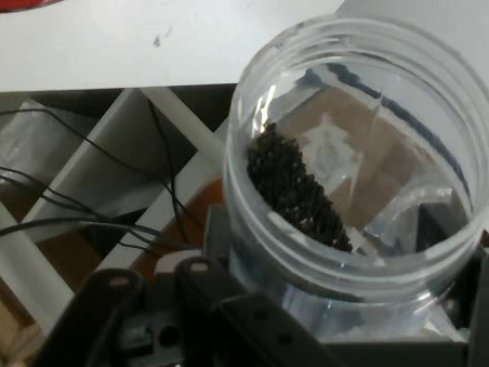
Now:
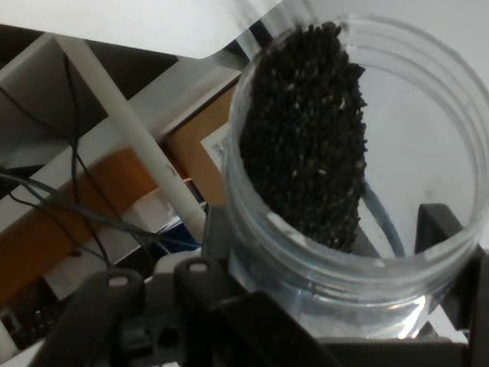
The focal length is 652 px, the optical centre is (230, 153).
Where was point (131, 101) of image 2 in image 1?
[216, 132]
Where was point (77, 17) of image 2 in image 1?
[139, 69]
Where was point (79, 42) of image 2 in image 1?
[158, 89]
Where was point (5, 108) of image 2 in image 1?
[103, 163]
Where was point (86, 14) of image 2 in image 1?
[147, 64]
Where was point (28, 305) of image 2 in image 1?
hidden
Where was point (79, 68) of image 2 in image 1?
[163, 112]
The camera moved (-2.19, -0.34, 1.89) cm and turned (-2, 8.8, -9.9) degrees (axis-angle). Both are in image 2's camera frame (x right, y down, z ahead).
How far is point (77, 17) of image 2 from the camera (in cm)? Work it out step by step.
In image 1: (139, 69)
Lens distortion: small
Corrected for the turn = (139, 69) rotated by (2, -8.8, 9.9) degrees = (52, 19)
Shift in x = 52 − 77 = -25 px
Pixels from centre = 52 − 230 = -178 px
Depth = (focal length × move right − pixels from centre × move ahead) ÷ shift = (652 × (-2.19) − (-178) × 1.89) ÷ (-25) = (-1427.88 − (-336.42)) ÷ (-25) = -1091.46 ÷ (-25) = 43.7 cm
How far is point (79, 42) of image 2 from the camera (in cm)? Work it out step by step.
In image 1: (158, 89)
Lens distortion: small
Corrected for the turn = (158, 89) rotated by (2, -8.8, 9.9) degrees = (69, 43)
Shift in x = 69 − 79 = -10 px
Pixels from centre = 69 − 230 = -161 px
Depth = (focal length × move right − pixels from centre × move ahead) ÷ shift = (652 × (-2.19) − (-161) × 1.89) ÷ (-10) = (-1427.88 − (-304.29)) ÷ (-10) = -1123.59 ÷ (-10) = 112.4 cm
